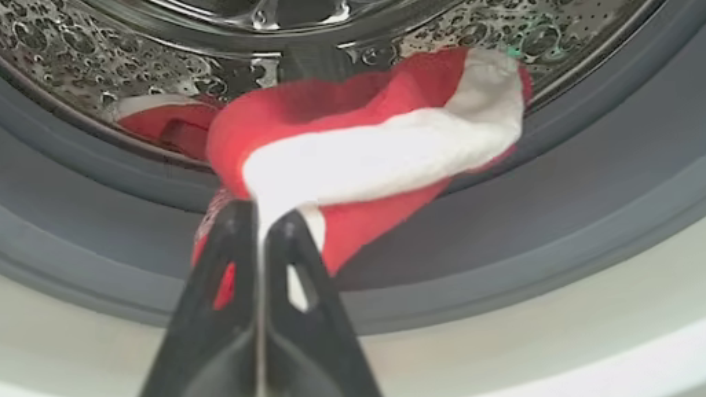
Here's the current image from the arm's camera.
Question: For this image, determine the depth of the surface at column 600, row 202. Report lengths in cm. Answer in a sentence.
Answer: That's 23.8 centimeters.

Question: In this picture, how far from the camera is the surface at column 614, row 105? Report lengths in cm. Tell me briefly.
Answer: About 25.2 centimeters from the camera.

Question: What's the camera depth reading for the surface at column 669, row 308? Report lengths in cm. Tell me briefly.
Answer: Approximately 28.3 centimeters.

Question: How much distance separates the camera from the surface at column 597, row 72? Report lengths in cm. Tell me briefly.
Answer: Roughly 26.4 centimeters.

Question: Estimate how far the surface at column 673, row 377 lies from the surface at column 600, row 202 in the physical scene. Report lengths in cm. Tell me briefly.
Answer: Close to 9.8 centimeters.

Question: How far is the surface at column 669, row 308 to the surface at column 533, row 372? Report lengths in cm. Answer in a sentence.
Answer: That's roughly 6.0 centimeters.

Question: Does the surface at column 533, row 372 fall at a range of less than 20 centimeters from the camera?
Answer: no

